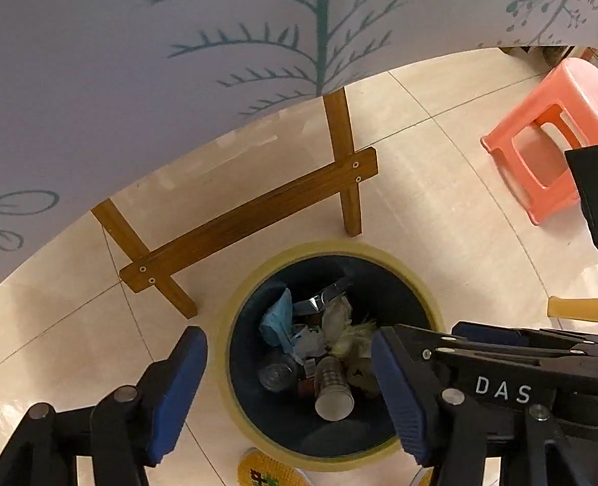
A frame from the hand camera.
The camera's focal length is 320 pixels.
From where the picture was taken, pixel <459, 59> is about 73.8 cm away.
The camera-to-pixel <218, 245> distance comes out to 42.6 cm.
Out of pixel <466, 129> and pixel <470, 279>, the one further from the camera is pixel <466, 129>.
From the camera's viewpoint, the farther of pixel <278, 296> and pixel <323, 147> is pixel <323, 147>.
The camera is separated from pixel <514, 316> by 53.0 cm.
